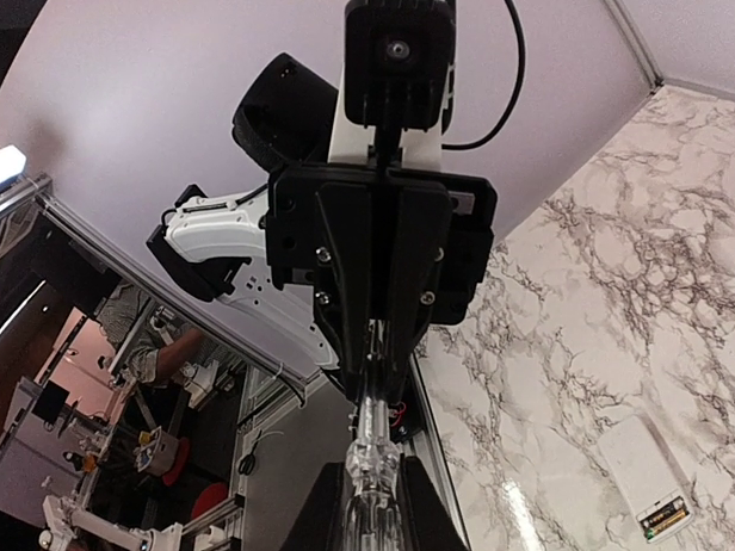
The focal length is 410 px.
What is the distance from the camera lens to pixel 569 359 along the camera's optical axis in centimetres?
46.8

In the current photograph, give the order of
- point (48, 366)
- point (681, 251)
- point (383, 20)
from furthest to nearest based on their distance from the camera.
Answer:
point (48, 366) > point (681, 251) > point (383, 20)

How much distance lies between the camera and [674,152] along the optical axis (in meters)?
0.50

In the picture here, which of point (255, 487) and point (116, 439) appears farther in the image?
point (116, 439)

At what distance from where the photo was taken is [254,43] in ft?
1.87

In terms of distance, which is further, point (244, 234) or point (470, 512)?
point (470, 512)

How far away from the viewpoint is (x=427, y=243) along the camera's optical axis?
0.463 feet

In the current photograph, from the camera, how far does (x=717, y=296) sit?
347 millimetres

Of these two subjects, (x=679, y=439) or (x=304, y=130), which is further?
(x=679, y=439)

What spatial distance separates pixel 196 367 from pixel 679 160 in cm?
150.9

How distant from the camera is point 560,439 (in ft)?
1.35

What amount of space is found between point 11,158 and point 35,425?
3227 millimetres

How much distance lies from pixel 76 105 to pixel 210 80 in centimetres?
26.4

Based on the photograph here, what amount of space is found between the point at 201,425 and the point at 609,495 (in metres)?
3.28

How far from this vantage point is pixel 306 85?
0.22 metres

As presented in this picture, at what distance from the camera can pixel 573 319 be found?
1.641 ft

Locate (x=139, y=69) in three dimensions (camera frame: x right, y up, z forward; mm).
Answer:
(-384, 345, 558)

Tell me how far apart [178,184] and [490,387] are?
2.001 ft

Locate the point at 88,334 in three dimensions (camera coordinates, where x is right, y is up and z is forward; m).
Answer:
(-2.784, -0.602, 3.445)

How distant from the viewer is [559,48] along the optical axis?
621 mm

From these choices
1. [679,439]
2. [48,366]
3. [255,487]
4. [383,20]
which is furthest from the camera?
[48,366]

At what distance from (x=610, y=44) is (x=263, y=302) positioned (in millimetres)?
785

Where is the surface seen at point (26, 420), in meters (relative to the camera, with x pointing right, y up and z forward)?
(-2.790, -1.207, 2.426)
